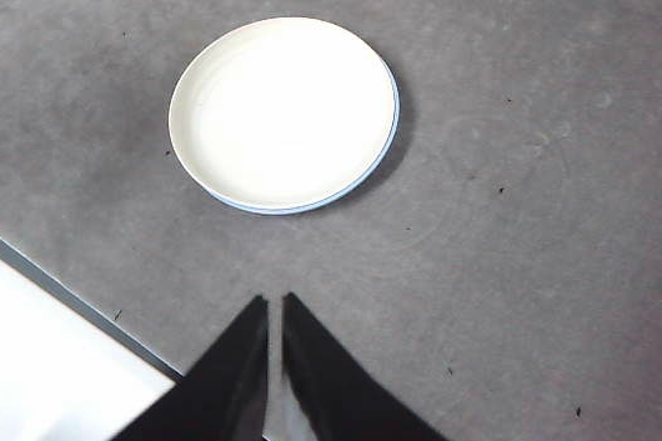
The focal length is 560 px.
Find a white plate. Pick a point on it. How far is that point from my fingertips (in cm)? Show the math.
Where the fingertips would meet: pixel (276, 313), depth ≈ 12.3 cm
White plate: pixel (282, 116), depth ≈ 51.7 cm
Forward = object depth - fingertip depth = 51.7 - 12.3 = 39.4 cm
Right of the fingertips ≈ 0.9 cm
Down from the fingertips ≈ -8.6 cm
Straight-line distance = √(forward² + right² + down²) = √(39.4² + 0.9² + (-8.6)²) = 40.3 cm
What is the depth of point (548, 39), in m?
0.50
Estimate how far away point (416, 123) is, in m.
0.49
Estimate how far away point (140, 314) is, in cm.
46.6
